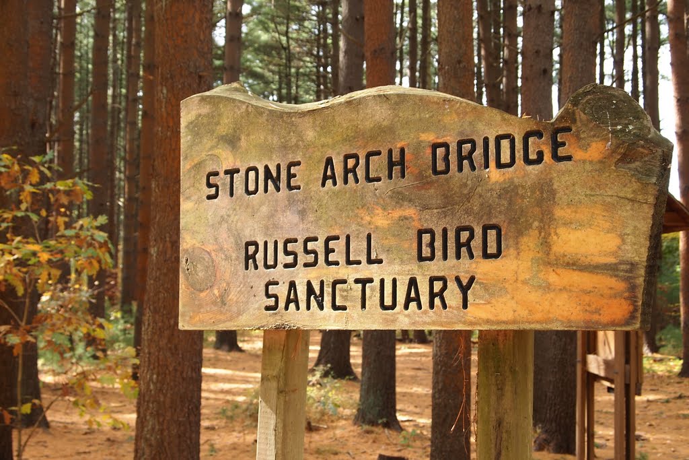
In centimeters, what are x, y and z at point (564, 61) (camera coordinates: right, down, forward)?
(289, -221, 865)

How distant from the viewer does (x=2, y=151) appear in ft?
20.7

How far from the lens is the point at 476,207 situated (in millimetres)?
2430

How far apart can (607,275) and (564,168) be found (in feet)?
1.31

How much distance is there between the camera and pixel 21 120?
22.6 ft

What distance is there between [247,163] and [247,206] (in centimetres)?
19

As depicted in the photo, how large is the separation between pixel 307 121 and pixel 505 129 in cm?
86

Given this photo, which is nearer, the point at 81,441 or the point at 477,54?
the point at 81,441

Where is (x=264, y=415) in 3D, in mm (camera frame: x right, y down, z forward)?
(-365, 850, 3010)

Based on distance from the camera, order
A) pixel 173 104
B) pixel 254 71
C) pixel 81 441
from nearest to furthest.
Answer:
pixel 173 104 → pixel 81 441 → pixel 254 71

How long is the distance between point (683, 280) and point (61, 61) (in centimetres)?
1351

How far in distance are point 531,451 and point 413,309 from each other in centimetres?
82

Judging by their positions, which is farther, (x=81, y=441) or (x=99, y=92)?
(x=99, y=92)

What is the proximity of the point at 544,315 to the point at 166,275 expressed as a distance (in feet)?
12.7

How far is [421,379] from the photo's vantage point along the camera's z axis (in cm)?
1417

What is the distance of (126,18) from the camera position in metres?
22.3

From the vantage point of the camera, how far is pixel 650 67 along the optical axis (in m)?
16.0

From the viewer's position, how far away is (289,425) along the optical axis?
3006 millimetres

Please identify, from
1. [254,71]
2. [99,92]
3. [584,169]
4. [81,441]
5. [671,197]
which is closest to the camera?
[584,169]

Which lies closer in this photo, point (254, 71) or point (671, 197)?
point (671, 197)

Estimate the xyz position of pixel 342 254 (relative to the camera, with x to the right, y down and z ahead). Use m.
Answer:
(-0.01, 0.10, 2.67)

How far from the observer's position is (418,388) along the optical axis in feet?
43.4

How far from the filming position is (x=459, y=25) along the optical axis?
23.2 feet
